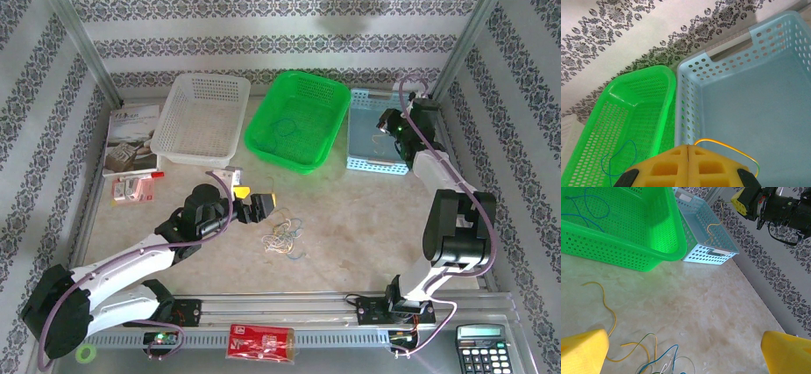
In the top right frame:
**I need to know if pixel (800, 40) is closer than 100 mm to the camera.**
no

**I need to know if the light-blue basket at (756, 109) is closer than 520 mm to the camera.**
yes

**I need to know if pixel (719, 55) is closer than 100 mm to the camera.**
no

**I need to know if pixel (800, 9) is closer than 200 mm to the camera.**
no

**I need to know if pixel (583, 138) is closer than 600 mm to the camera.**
yes

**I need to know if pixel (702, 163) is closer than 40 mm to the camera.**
no

